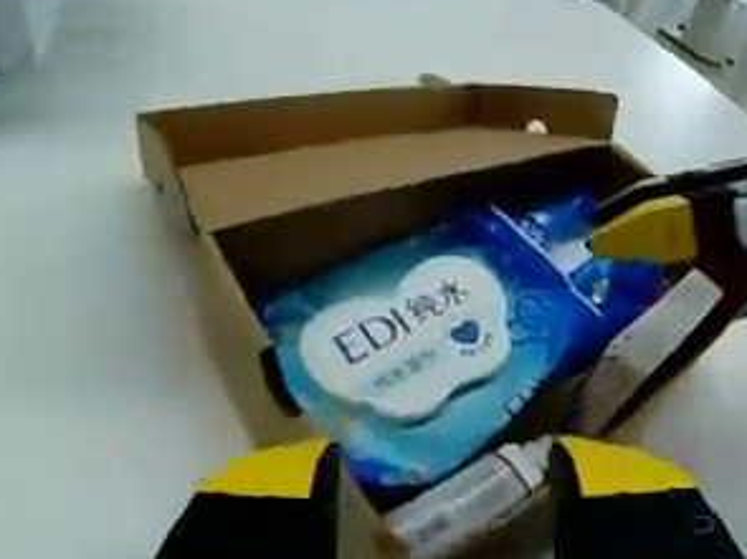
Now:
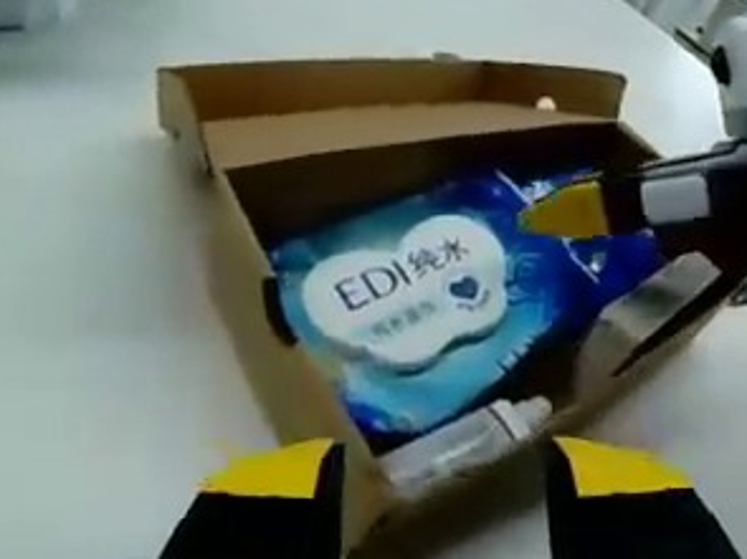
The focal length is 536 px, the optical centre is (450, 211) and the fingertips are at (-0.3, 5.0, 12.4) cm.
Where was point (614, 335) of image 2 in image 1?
[620, 369]
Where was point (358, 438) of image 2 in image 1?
[363, 500]
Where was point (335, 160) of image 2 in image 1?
[325, 209]
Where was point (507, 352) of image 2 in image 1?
[513, 396]
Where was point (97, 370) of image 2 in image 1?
[91, 428]
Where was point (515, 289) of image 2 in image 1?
[518, 329]
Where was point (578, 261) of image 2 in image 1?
[579, 294]
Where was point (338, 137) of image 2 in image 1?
[327, 183]
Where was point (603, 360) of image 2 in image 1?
[611, 394]
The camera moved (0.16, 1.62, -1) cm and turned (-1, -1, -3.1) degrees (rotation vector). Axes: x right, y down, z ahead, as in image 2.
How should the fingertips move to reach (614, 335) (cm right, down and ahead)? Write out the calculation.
Match in image 1: (620, 369)
Lens distortion: too large to triangulate
Depth by eye ≈ 25.8 cm
Right of the camera ≈ 8.3 cm
Down from the camera ≈ 6.3 cm
Offset = (right, down, depth) − fingertips = (8.3, 6.3, 25.8) − (-0.3, 5.0, 12.4) = (8.6, 1.3, 13.4) cm
Would closing now pinch that exact spot? no
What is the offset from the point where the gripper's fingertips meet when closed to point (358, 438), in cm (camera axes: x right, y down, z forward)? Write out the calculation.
Match in image 1: (363, 500)
Lens distortion: too large to triangulate
Depth by eye ≈ 15.2 cm
Right of the camera ≈ -2.8 cm
Down from the camera ≈ 7.0 cm
Offset = (right, down, depth) − fingertips = (-2.8, 7.0, 15.2) − (-0.3, 5.0, 12.4) = (-2.5, 2.0, 2.8) cm
Would closing now pinch that exact spot? no
